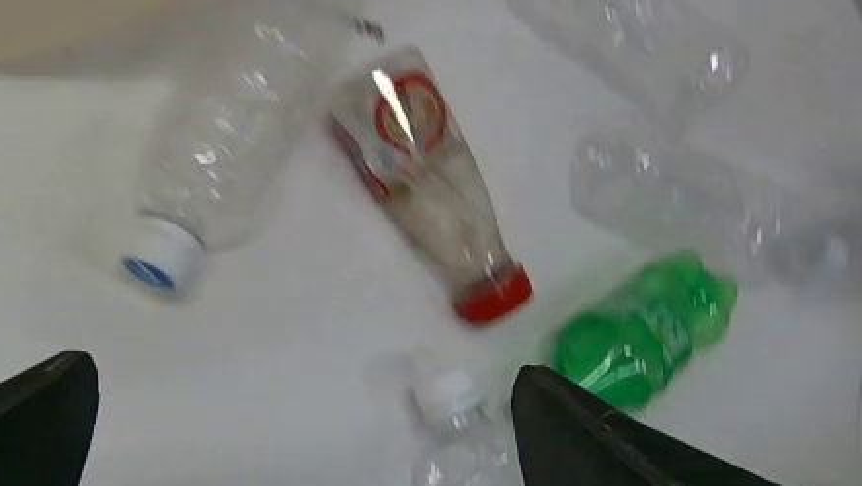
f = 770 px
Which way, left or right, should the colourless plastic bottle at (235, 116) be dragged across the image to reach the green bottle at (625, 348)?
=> right
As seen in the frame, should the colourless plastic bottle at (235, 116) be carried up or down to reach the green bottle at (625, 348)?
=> down
